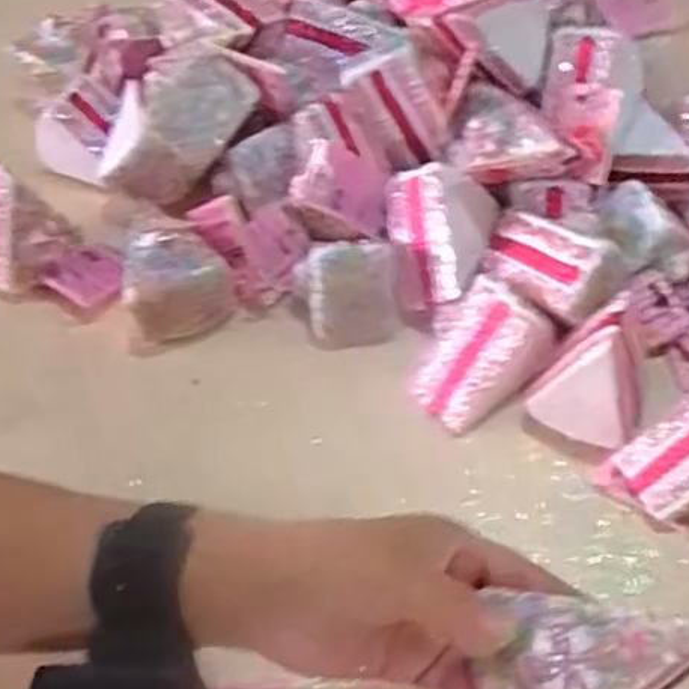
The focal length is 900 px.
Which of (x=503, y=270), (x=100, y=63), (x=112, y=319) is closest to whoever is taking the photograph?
(x=503, y=270)

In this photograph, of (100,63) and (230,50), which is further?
(100,63)

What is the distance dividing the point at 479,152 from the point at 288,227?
148 millimetres

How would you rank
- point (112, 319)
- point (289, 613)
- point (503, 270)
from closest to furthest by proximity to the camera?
point (289, 613)
point (503, 270)
point (112, 319)

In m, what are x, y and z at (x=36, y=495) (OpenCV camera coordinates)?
(-0.132, 0.065, 0.394)

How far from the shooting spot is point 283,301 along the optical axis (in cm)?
64.5

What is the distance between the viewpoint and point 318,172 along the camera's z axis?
2.013 feet

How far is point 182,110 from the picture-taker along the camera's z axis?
2.031ft

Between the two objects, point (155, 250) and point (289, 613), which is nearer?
point (289, 613)

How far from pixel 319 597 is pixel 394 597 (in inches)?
1.21

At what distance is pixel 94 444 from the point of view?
61.4 centimetres

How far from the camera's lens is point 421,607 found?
0.335 metres

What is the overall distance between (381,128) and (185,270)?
0.562 feet

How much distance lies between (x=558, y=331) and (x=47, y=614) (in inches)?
13.06

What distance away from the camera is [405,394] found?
59.2 centimetres

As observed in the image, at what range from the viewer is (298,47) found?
27.36 inches

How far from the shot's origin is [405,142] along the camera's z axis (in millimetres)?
643

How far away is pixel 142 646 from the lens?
14.41 inches

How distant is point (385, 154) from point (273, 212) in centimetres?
9.2

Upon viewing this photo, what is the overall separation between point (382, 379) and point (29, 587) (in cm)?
27.7

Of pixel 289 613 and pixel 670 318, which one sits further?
pixel 670 318

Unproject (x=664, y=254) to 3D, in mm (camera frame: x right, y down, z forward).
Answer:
(213, -60, 589)

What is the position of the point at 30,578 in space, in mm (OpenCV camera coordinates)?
(-133, 100, 388)
